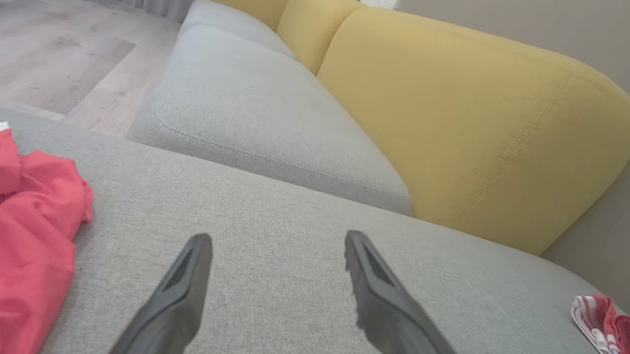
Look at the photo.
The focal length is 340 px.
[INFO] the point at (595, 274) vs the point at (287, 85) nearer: the point at (595, 274)
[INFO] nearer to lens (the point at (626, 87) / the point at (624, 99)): the point at (624, 99)
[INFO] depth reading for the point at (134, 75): 160.2 centimetres
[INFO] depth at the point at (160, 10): 321.3 centimetres
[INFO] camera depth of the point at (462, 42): 84.6 centimetres
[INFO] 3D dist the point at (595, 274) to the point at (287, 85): 82.5 centimetres
